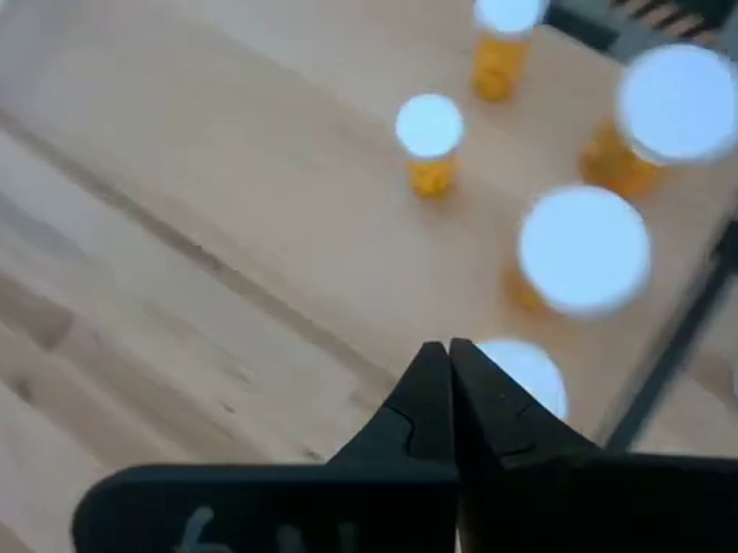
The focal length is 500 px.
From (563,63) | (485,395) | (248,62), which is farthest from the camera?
(248,62)

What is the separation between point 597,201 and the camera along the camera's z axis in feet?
0.57

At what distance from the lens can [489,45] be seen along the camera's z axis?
8.35 inches

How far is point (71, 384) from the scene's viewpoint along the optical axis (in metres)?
0.42

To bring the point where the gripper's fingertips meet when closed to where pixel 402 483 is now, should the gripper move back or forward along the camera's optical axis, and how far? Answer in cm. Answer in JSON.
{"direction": "back", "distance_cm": 7.4}

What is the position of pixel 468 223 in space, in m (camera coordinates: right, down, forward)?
(0.050, -0.027, 0.249)

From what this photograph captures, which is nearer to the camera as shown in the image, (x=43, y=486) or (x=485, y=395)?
(x=485, y=395)

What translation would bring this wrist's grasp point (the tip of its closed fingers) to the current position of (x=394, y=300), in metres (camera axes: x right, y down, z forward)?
(-0.003, -0.007, 0.140)

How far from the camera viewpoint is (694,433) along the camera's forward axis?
35.1cm

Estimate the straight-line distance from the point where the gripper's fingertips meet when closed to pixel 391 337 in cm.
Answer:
13.8

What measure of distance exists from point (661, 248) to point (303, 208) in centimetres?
17.8

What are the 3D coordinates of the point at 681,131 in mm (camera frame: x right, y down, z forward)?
(115, -53, 176)

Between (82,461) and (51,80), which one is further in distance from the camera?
(82,461)

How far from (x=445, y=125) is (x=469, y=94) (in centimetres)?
7.7

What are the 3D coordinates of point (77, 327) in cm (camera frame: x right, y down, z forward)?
(-24.5, 4.3, 42.9)

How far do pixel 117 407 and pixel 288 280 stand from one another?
251 millimetres

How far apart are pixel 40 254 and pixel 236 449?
0.24 m

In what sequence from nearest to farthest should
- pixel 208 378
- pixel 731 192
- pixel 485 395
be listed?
1. pixel 485 395
2. pixel 731 192
3. pixel 208 378

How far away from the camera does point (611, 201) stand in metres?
0.17

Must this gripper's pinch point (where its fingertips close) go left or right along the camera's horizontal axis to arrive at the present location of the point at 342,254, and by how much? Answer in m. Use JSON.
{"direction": "left", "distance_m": 0.029}

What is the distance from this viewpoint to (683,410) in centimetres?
35.4

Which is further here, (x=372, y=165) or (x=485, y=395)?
(x=372, y=165)

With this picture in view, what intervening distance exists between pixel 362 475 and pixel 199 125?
0.28 m

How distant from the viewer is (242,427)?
1.309 ft

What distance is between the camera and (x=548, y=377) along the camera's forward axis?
0.562 ft

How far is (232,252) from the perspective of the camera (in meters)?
0.26

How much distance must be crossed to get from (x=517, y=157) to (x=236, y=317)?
0.26m
